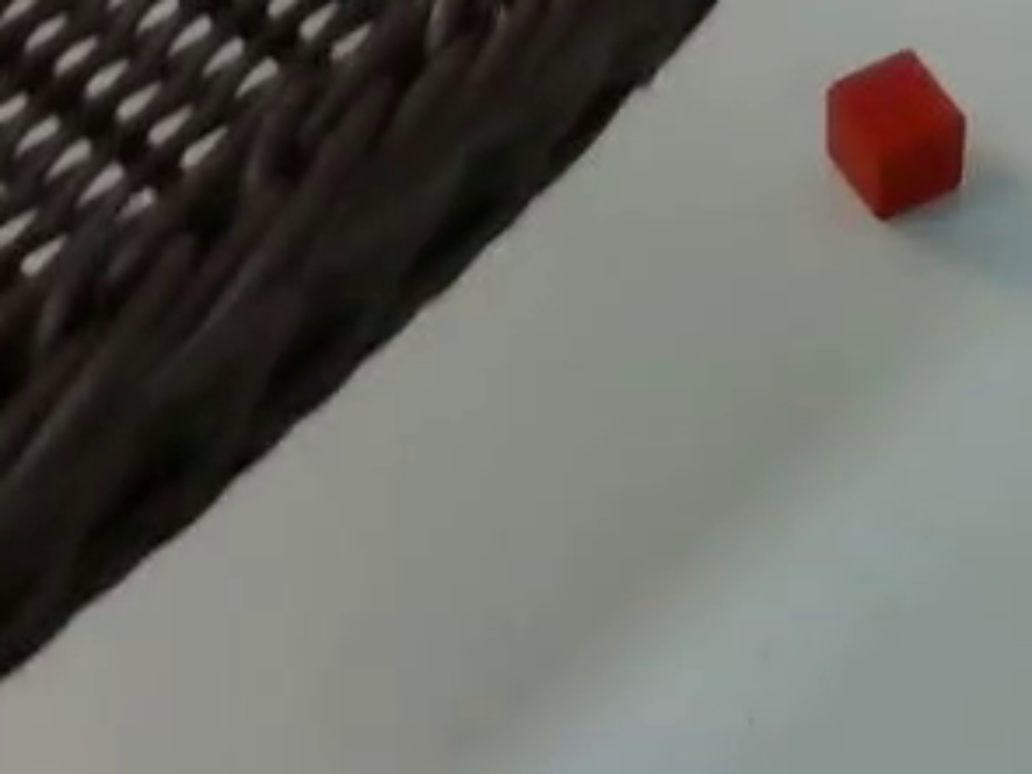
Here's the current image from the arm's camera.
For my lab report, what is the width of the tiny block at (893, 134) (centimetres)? About 4.0 cm
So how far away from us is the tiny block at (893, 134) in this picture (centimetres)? About 58.0 cm
